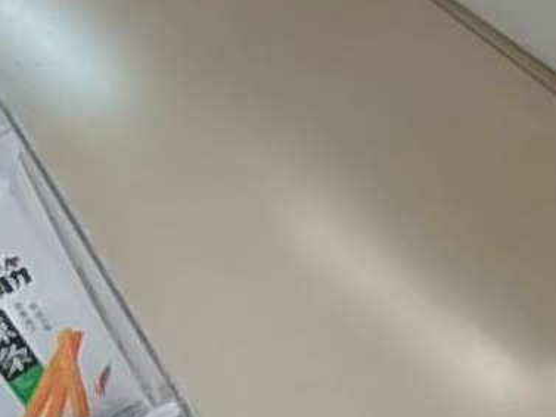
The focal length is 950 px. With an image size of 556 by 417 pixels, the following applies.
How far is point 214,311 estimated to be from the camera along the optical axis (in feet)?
1.74

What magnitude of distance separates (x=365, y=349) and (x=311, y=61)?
176 millimetres

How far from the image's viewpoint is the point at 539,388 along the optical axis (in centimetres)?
51.3

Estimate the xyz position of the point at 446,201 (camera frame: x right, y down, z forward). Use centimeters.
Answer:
(10.0, -0.4, 55.9)

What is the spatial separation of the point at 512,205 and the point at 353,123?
10.6cm

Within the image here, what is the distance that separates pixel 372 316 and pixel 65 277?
0.19 m

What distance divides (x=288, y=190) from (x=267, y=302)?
0.07 metres

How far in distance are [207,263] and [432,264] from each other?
13.0 centimetres

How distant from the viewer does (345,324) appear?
0.54m

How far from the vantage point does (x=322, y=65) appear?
576 mm

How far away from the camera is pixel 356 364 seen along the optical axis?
20.90 inches

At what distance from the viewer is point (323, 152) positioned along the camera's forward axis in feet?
1.86

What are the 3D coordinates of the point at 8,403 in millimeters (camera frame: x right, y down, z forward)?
(-120, 87, 430)

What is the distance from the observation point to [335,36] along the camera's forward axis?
578 millimetres

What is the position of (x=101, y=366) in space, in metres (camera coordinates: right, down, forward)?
(-0.082, 0.073, 0.446)

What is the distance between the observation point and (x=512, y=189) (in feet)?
1.82

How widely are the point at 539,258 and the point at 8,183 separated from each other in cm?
30.1

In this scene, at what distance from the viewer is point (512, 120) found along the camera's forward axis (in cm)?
56.3
